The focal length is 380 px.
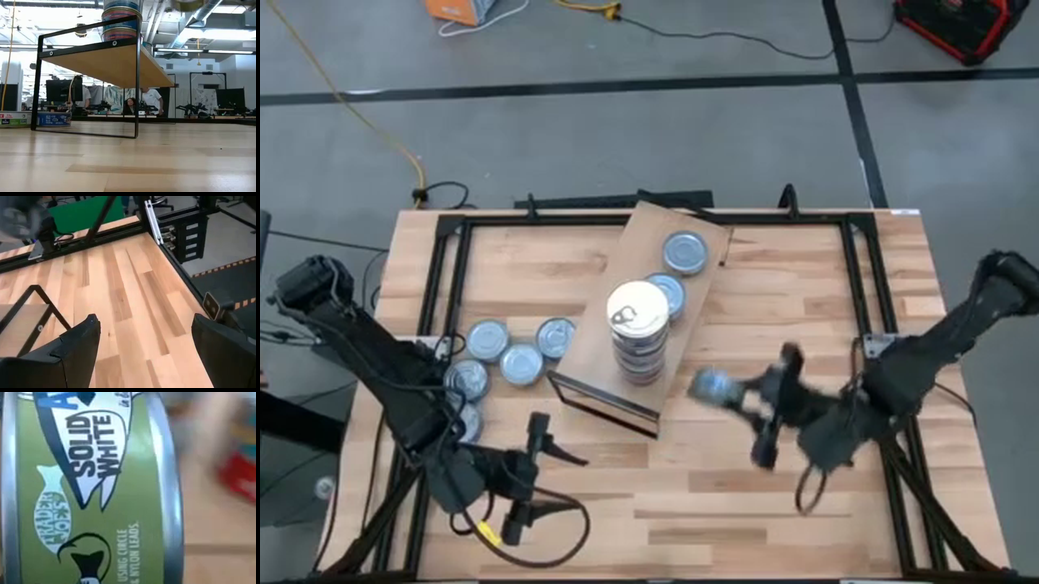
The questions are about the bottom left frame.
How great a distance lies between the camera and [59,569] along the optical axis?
75mm

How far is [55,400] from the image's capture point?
8.6 centimetres

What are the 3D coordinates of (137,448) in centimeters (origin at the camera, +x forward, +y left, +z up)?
(8.3, -0.1, 0.8)

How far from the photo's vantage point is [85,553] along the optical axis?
76 millimetres

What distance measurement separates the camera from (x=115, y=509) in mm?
78

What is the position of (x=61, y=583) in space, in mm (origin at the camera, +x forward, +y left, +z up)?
(75, 14, -19)

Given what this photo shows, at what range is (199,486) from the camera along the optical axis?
29.4 cm

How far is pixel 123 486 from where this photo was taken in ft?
0.261

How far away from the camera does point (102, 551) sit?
77 mm

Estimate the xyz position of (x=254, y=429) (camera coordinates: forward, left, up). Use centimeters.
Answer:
(25.3, -7.4, 3.4)

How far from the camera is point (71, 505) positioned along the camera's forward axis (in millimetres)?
76

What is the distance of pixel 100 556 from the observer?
0.077m
